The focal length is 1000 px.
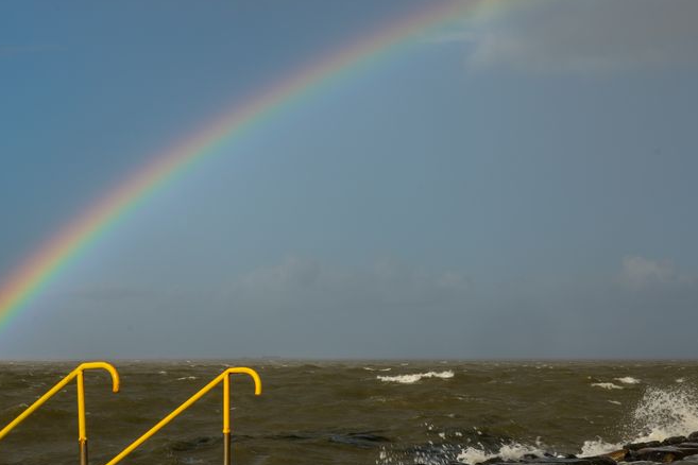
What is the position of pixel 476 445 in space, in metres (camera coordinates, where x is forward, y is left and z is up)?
(19.79, -2.54, -4.24)

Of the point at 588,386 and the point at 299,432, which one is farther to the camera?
the point at 588,386

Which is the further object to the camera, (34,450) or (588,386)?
(588,386)

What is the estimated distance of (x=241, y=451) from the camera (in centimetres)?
1747

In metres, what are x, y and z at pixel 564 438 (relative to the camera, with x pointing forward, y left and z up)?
(20.64, -4.48, -4.29)

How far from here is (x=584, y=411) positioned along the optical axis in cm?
2706

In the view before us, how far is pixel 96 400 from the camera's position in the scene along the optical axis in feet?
93.8

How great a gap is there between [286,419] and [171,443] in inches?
195

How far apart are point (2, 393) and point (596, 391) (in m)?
21.1

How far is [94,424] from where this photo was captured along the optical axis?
22.9 meters

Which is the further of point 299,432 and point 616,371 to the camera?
point 616,371

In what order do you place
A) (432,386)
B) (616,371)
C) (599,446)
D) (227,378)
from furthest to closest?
(616,371) > (432,386) > (599,446) > (227,378)

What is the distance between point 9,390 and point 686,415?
82.6ft

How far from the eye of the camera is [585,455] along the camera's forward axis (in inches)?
522

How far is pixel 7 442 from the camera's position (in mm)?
19999

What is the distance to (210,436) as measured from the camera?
65.4 ft

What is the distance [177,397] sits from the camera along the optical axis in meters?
29.6

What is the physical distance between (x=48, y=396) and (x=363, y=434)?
1258 cm

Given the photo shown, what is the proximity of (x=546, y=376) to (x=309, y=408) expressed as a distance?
98.4 ft

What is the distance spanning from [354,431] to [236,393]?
12.5m

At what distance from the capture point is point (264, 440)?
19313 millimetres

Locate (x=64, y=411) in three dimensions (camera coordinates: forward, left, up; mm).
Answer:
(24984, 7105, -4475)

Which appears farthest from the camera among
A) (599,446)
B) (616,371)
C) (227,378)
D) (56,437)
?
(616,371)
